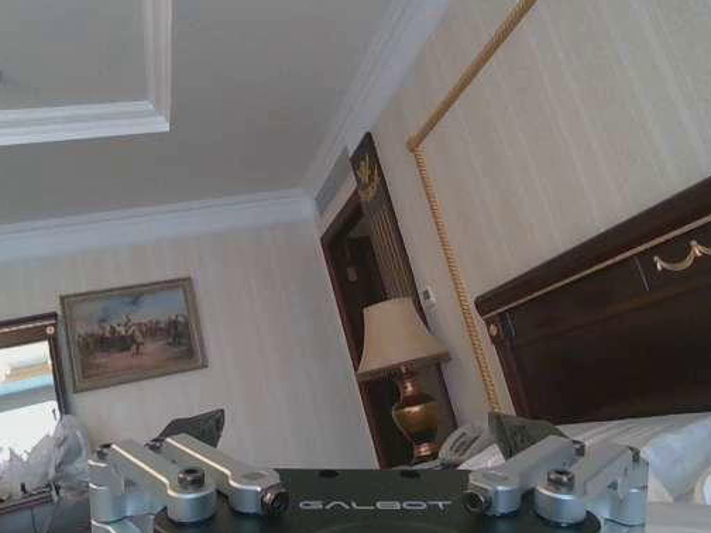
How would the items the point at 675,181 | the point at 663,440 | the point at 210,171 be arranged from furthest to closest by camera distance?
the point at 210,171 > the point at 675,181 > the point at 663,440

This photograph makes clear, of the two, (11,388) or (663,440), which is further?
(11,388)

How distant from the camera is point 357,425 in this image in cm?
367.5

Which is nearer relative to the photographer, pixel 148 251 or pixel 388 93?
pixel 388 93

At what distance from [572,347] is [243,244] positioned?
8.459ft

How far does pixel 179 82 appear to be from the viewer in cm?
254.8

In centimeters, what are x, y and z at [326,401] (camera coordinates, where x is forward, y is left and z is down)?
(366.6, 19.6, 90.5)

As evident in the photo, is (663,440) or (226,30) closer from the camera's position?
(663,440)

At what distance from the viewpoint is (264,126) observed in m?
3.114

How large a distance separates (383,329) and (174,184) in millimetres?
1809

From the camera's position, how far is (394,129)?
2763mm

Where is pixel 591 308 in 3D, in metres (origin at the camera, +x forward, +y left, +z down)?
(1.661, -0.698, 0.124)

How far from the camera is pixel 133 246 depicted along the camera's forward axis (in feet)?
11.809

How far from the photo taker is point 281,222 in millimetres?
3988

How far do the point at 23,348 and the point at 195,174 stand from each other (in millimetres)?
1468

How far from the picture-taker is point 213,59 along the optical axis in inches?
97.66

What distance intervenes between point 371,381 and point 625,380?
2.232 metres

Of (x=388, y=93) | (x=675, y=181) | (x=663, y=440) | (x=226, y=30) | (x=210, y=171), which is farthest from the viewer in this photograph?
(x=210, y=171)

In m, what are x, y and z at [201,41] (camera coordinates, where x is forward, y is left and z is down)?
(2.342, 0.653, -0.950)

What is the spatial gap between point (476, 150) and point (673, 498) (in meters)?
1.415

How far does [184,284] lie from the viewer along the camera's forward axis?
3.618 meters

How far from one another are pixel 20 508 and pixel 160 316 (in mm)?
1343

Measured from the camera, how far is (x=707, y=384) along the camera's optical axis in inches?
53.53
